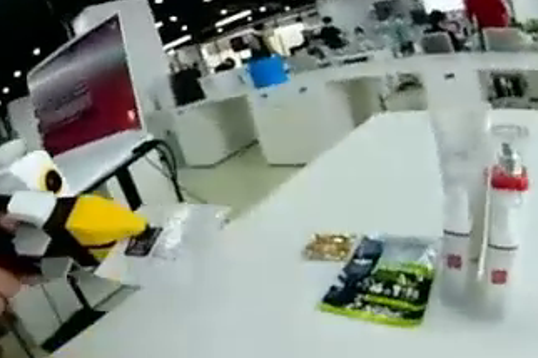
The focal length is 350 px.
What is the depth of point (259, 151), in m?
3.828
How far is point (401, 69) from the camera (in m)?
2.238
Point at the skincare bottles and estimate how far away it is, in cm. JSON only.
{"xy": [505, 228], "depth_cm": 21.9}
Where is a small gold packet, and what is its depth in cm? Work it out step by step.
Pixel: (329, 248)
Endpoints: (306, 245), (352, 248)
Size in the image = sqrt((352 - 306)**2 + (248 - 245)**2) = 46 px
True size ~ 6.3 cm
Distance from the camera = focal length * true size / size in the image = 350 * 6.3 / 46 = 47.9 cm
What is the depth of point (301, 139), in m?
2.874
